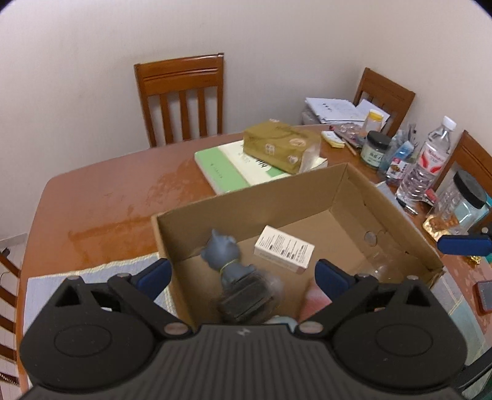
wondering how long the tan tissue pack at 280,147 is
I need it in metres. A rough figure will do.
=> about 0.17 metres
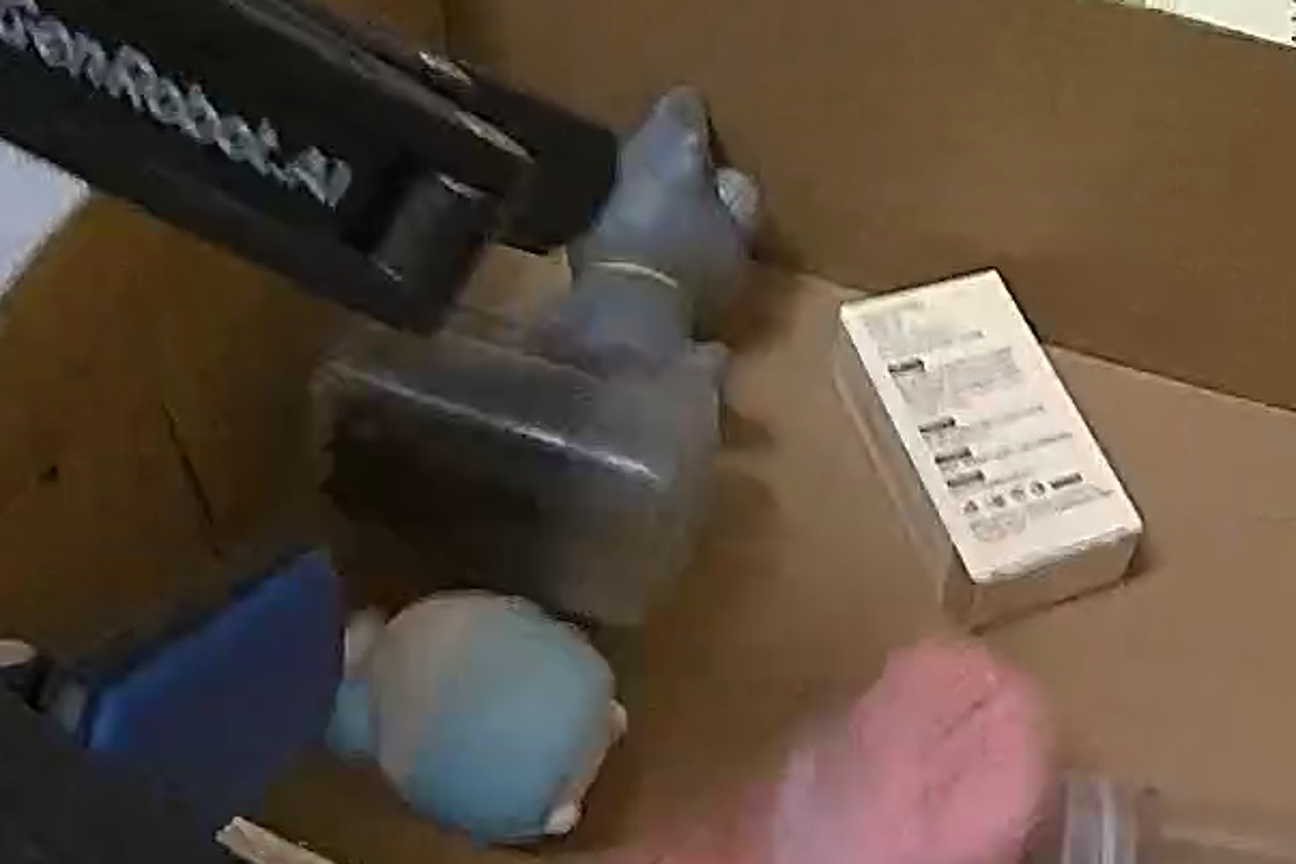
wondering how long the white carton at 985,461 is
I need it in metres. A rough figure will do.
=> about 0.08 metres
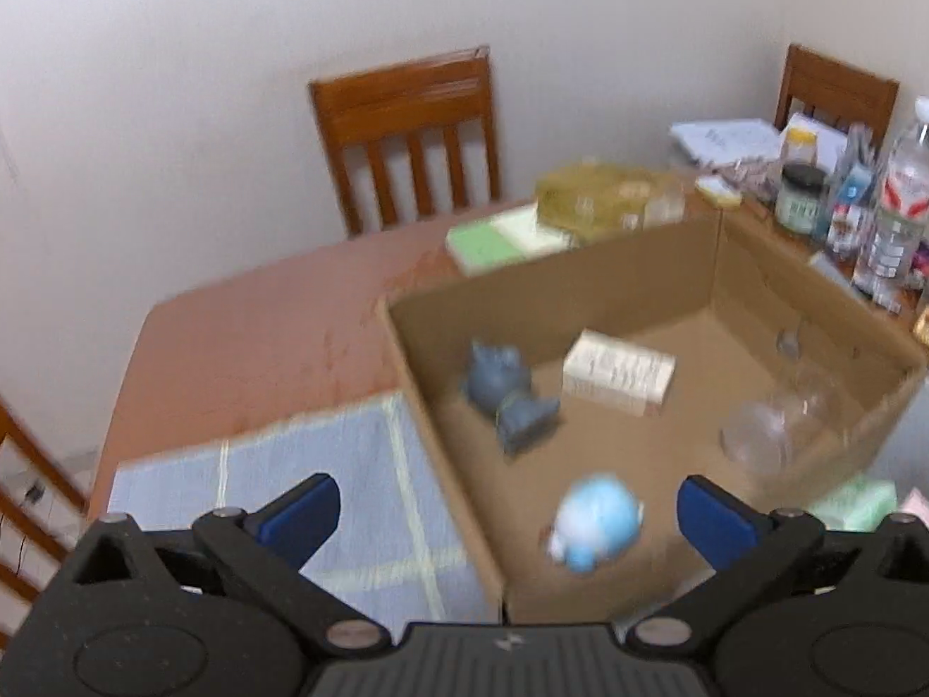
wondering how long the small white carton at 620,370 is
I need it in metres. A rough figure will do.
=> about 0.08 metres
